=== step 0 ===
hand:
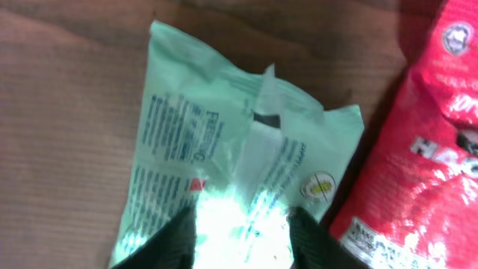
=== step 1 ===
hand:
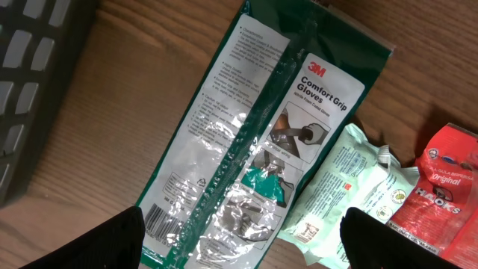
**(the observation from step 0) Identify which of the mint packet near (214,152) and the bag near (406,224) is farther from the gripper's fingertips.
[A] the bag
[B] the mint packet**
A

